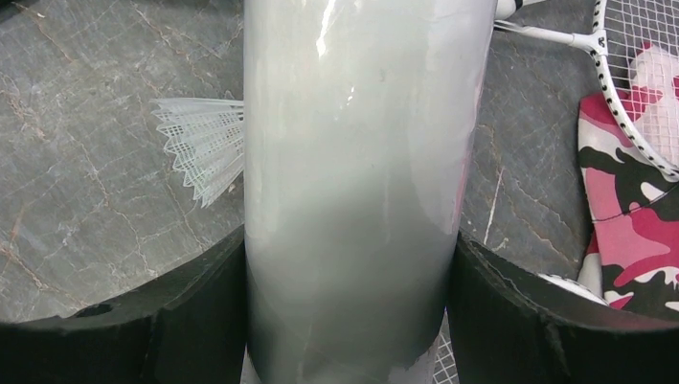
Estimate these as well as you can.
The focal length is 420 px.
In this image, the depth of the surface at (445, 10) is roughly 84 millimeters.
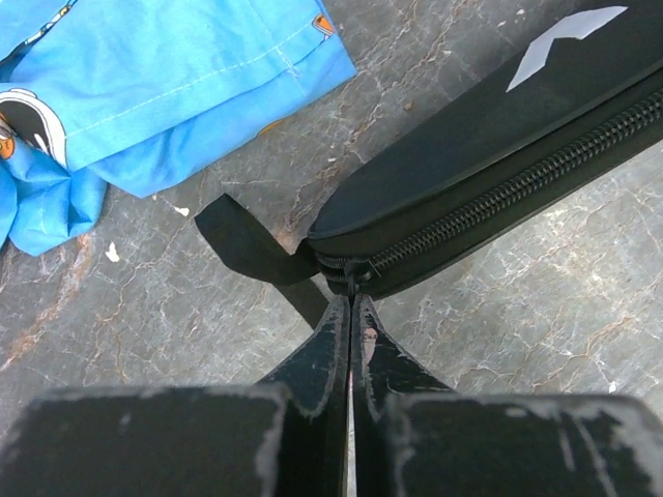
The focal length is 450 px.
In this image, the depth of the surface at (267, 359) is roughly 256 millimeters.
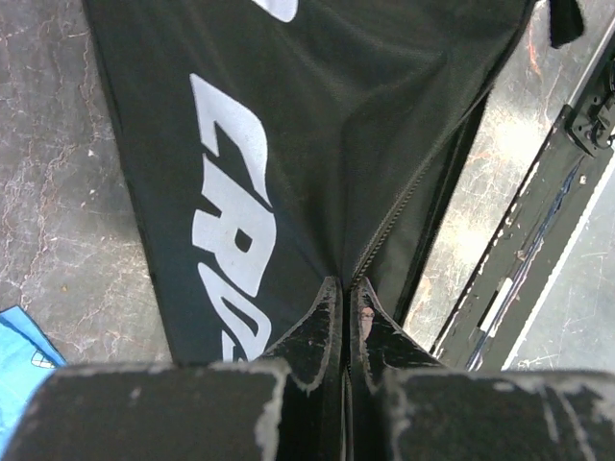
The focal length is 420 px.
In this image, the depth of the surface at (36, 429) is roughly 33 millimeters.
